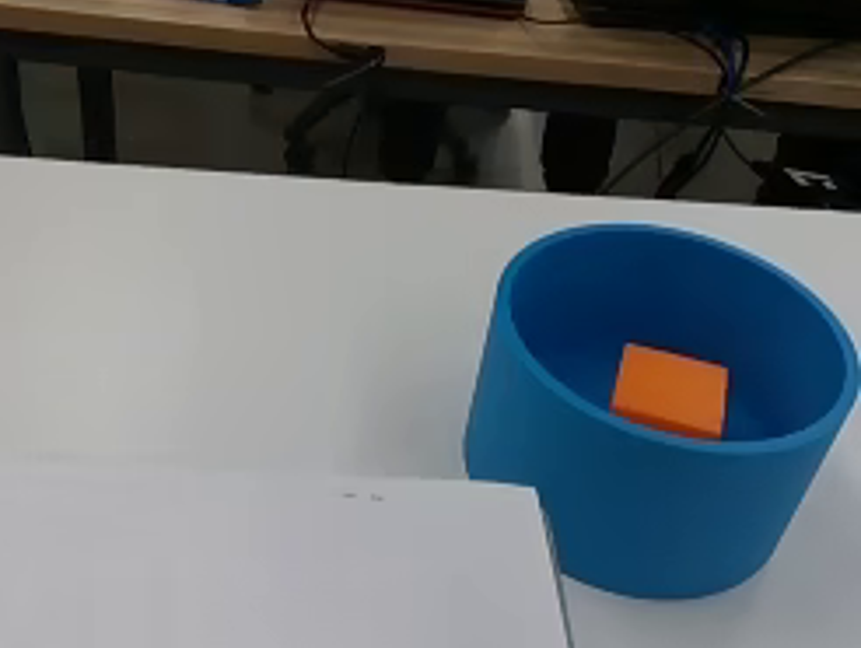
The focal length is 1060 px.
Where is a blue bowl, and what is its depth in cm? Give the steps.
Position in the image: (617, 499)
Opposite edges: (491, 323), (802, 492)
Apparent span = √((802 - 491)² + (492 - 323)²) = 354 px
Actual span ≈ 15.4 cm
Depth = focal length · actual span / apparent span = 1060 · 15.4 / 354 = 46.1 cm
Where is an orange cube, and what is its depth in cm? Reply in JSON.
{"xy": [670, 390], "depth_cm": 52.2}
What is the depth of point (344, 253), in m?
0.703
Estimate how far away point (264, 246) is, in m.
0.704
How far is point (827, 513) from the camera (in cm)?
55.6
